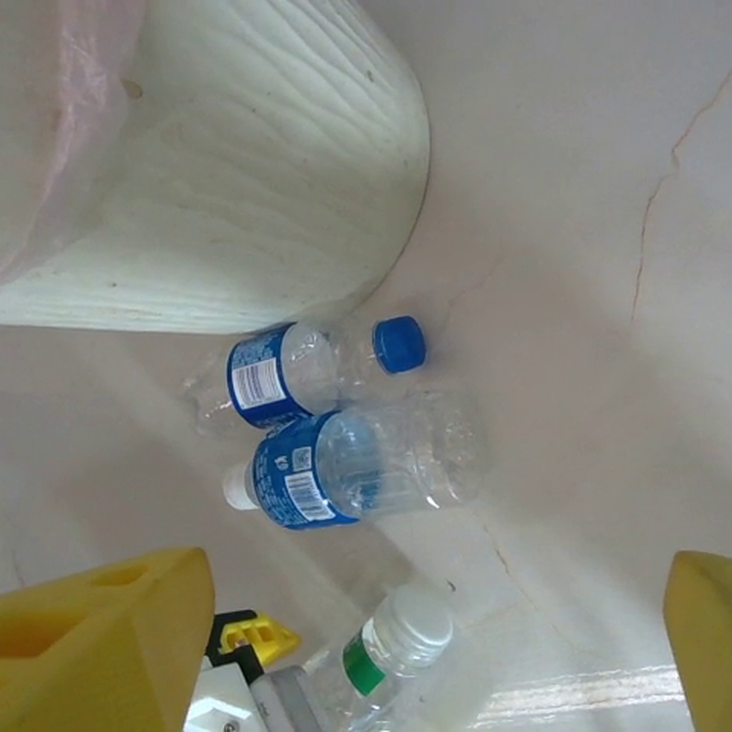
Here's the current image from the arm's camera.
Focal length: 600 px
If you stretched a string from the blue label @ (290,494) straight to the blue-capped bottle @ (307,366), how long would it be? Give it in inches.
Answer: About 2.8 inches.
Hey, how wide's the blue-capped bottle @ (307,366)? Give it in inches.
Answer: Probably around 2.1 inches.
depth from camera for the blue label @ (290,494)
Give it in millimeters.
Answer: Estimated at 318 millimeters.
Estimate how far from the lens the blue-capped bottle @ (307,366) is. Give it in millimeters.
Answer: Its depth is about 334 millimeters.
